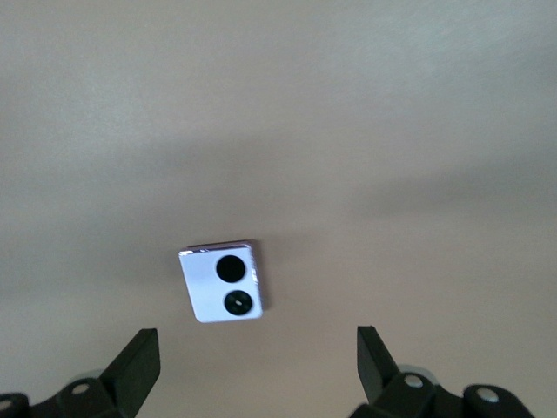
| the surface at 134,231 camera range (inches) | 13.7 |
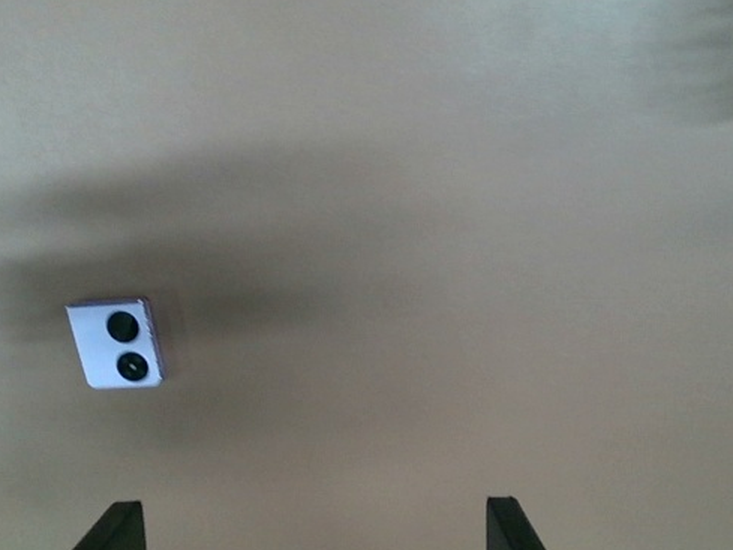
| the surface at 357,514 camera range (inches) | 22.8 |
